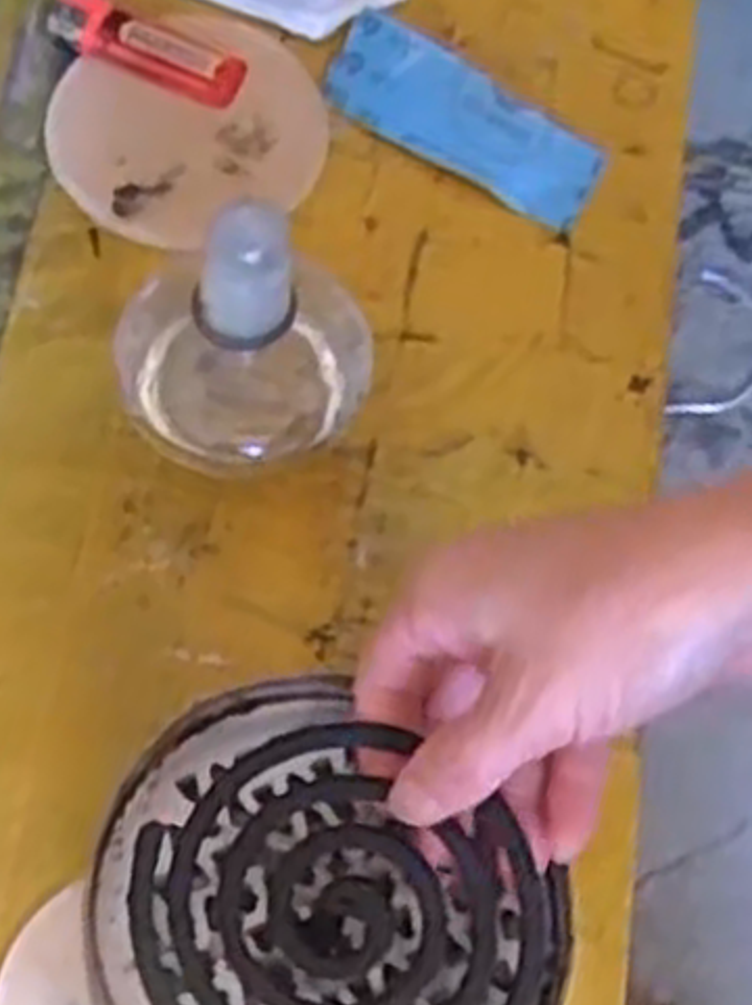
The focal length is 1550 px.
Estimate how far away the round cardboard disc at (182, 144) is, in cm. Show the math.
Edges: (43, 134), (330, 134)
Real span: about 11.1 cm
Apparent span = 330 - 43 = 287 px
Distance from the camera = focal length * real span / apparent span = 1550 * 11.1 / 287 = 59.9 cm
